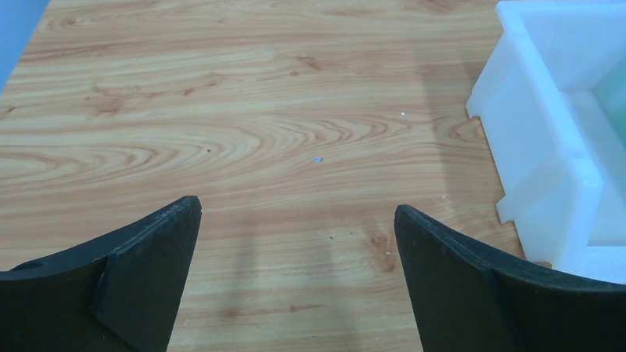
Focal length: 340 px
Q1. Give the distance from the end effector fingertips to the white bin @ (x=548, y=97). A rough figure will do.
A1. around 15 cm

